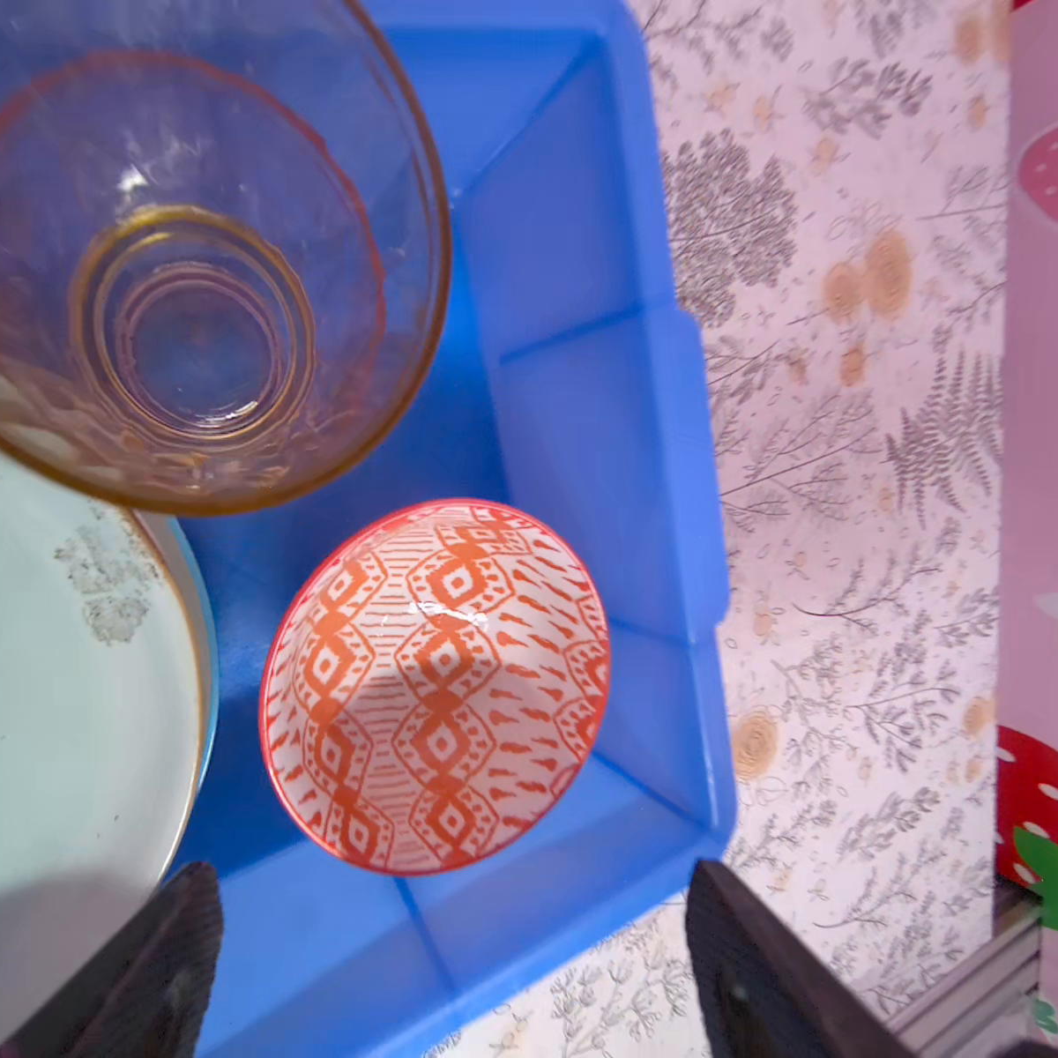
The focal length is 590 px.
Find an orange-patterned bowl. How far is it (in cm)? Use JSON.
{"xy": [438, 666], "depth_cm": 23.2}
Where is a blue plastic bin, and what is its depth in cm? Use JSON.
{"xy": [555, 420], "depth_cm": 21.2}
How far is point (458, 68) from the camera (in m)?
0.152
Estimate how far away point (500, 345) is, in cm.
23.1
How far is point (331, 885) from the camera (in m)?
0.211
